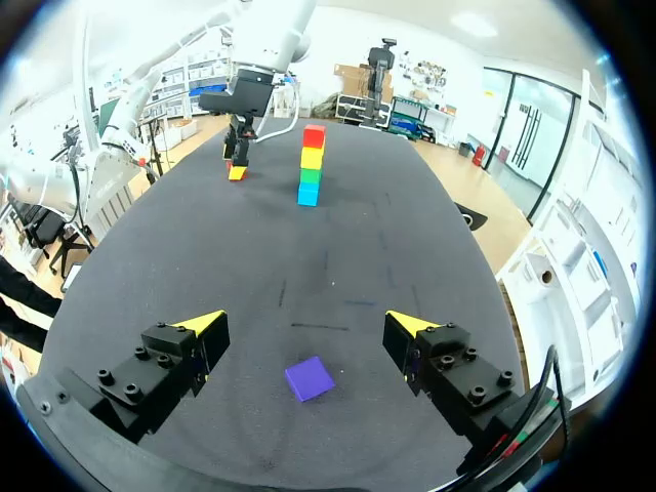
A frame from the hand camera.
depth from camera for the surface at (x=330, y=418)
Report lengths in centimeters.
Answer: approximately 14.0 cm
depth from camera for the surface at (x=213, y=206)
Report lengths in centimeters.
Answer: approximately 32.9 cm
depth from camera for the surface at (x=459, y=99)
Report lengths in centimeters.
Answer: approximately 324.7 cm
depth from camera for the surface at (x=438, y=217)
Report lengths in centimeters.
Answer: approximately 37.5 cm
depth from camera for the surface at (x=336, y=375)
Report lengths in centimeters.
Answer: approximately 17.1 cm
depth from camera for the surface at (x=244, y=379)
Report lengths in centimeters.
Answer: approximately 15.8 cm
